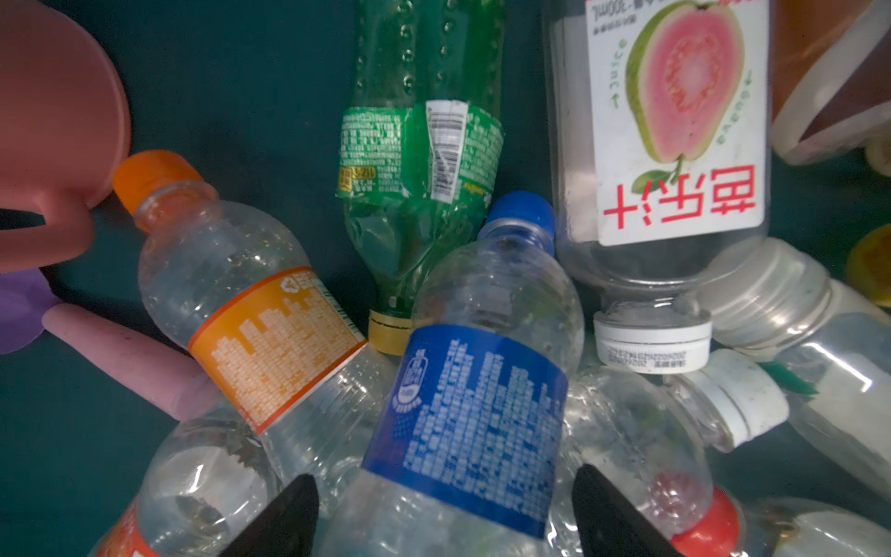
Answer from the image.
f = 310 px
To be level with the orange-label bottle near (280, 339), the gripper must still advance 3.5 cm.
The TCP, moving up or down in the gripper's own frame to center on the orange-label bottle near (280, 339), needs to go 2.8 cm up.
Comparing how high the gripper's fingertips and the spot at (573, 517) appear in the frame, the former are higher.
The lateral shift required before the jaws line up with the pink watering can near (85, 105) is 15.8 cm left.
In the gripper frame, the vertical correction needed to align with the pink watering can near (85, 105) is 10.2 cm up.
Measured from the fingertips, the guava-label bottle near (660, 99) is 13.4 cm away.
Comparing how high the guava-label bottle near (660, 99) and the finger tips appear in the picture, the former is higher.
